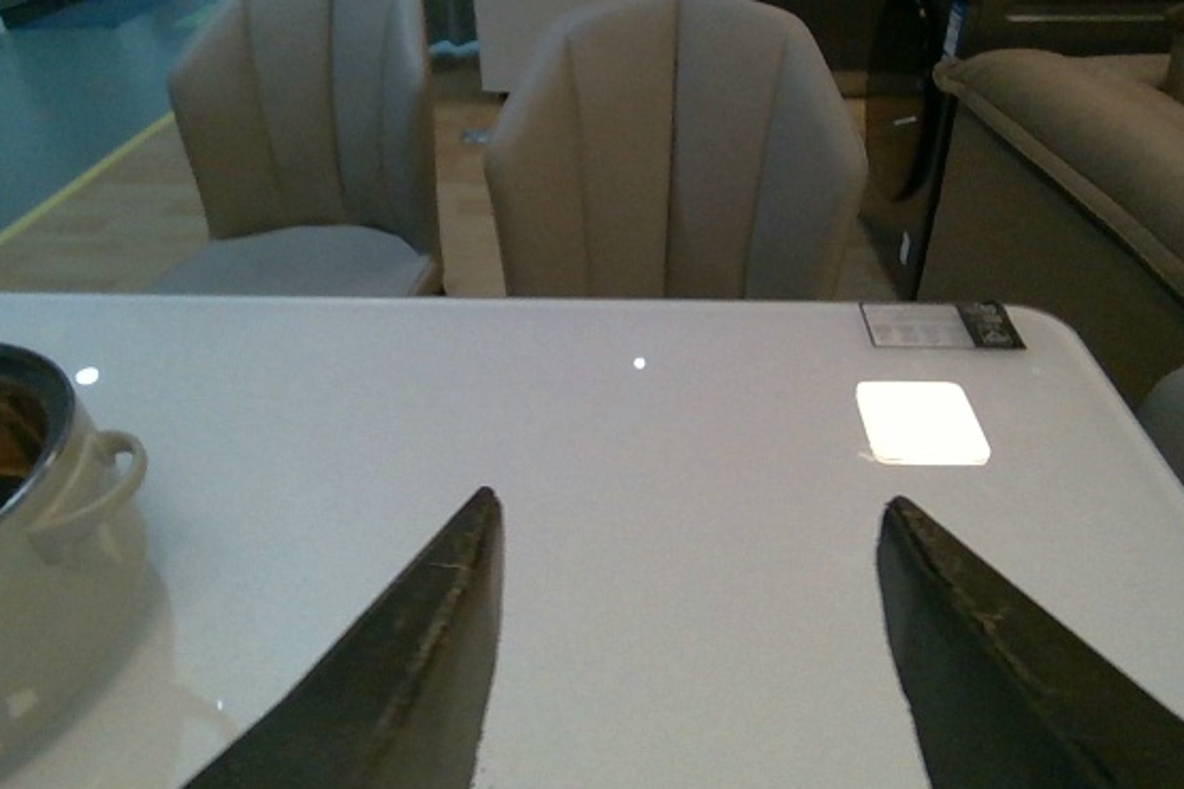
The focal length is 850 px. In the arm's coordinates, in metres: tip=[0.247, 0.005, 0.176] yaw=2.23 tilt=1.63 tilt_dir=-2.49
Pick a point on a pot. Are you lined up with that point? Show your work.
Pot: at (37, 514)
Where the gripper would land if it went straight down: below the picture
Gap right in the picture ≈ -0.289 m
Gap up in the picture ≈ 0.239 m
Picture right, in the arm's axes = (cos(yaw), sin(yaw)) = (cos(2.23), sin(2.23)) = (-0.612, 0.790)
Picture up, in the arm's axes = (-sin(yaw), cos(yaw)) = (-0.790, -0.612)
Move = gap right × picture right + gap up × picture up = -0.289 × (-0.612, 0.790) + 0.239 × (-0.790, -0.612) = (-0.012, -0.375) m
New position = tip + move = (0.247, 0.005) + (-0.012, -0.375) = (0.235, -0.370) m
Length of the move = √((-0.012)² + (-0.375)²) = 0.375 m
Lined up (within 0.02 m)? 0.375 ≥ 0.02, so no
